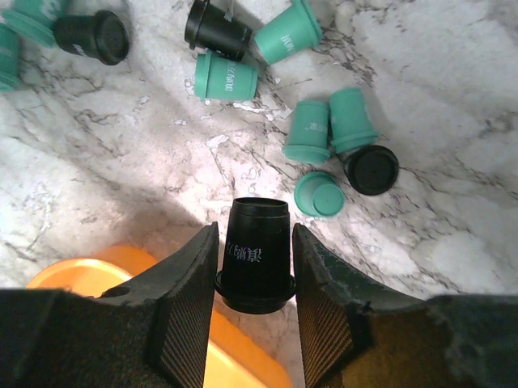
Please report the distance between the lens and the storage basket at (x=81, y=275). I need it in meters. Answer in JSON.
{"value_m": 0.271}
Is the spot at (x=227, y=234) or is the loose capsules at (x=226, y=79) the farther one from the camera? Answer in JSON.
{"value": "loose capsules at (x=226, y=79)"}
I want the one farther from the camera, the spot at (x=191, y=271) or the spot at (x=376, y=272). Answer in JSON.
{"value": "spot at (x=376, y=272)"}
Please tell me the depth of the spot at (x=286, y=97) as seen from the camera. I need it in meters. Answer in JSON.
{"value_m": 0.252}
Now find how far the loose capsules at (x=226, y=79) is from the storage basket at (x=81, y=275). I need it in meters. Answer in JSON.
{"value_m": 0.205}
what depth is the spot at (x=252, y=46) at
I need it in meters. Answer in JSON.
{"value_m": 0.245}
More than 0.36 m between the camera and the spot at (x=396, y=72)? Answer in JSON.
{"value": false}
